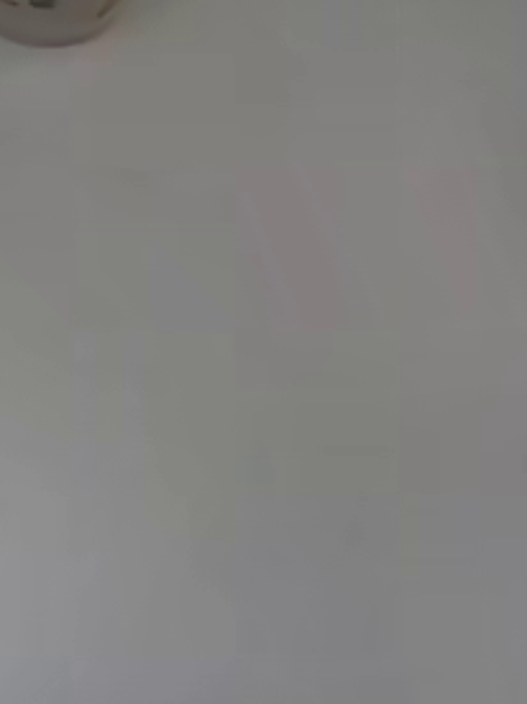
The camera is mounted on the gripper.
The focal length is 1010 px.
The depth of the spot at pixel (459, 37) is 40.5 centimetres.
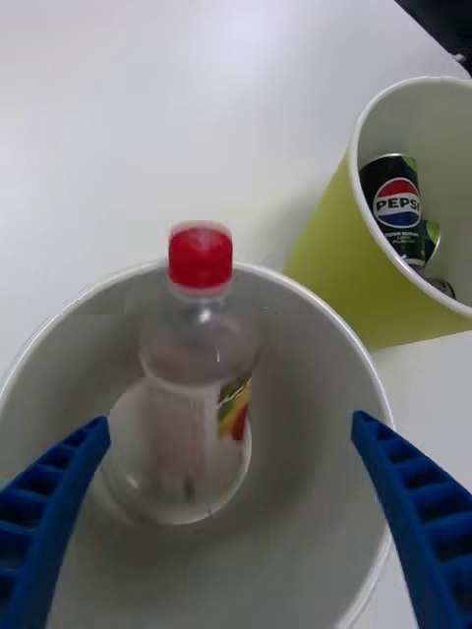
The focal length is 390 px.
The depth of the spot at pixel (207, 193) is 47.5 centimetres.
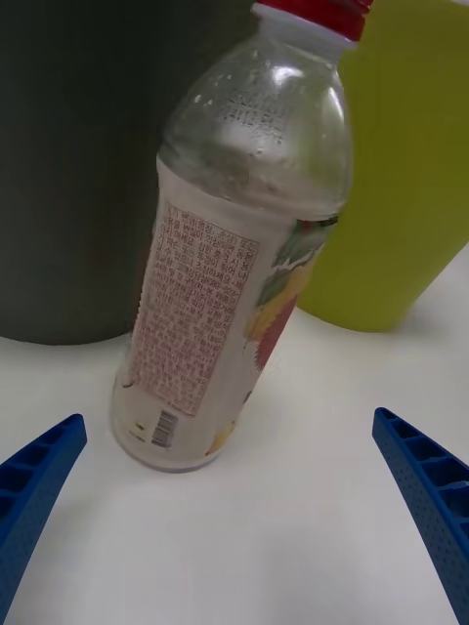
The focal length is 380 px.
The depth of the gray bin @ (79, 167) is 16.1 centimetres.
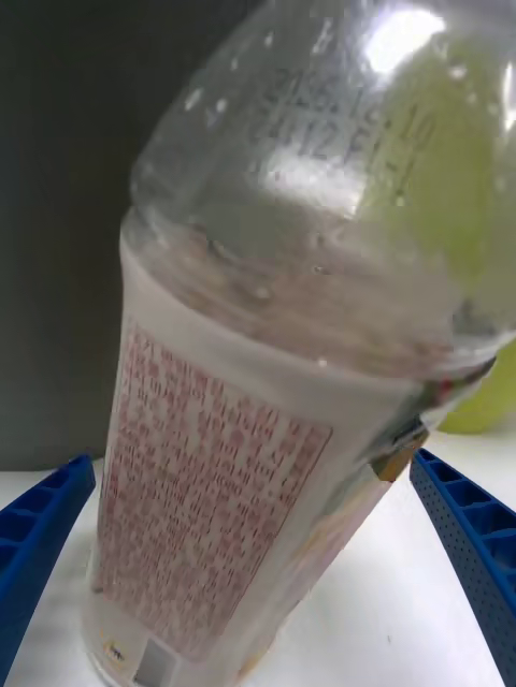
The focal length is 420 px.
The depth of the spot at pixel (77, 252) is 11.5 centimetres.
